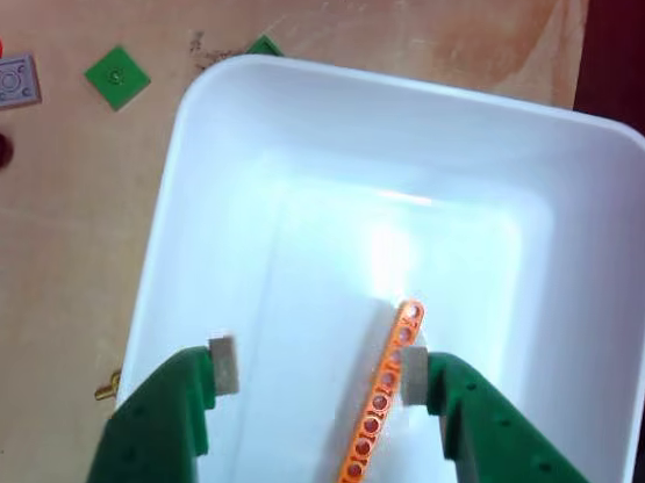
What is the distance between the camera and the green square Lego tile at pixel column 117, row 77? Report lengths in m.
Looking through the camera, the green square Lego tile at pixel column 117, row 77 is about 0.266 m away.

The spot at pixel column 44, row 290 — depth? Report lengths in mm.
The z-distance from the camera to the spot at pixel column 44, row 290 is 259 mm.

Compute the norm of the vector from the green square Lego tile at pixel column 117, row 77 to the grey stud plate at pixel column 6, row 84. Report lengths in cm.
Straight-line distance, the green square Lego tile at pixel column 117, row 77 to the grey stud plate at pixel column 6, row 84: 7.1 cm.

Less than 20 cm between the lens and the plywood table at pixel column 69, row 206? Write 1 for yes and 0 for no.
0

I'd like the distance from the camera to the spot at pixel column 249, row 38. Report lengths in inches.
The spot at pixel column 249, row 38 has a depth from the camera of 10.6 in.

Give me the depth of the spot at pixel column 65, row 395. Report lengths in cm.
The spot at pixel column 65, row 395 appears at a camera distance of 25.7 cm.

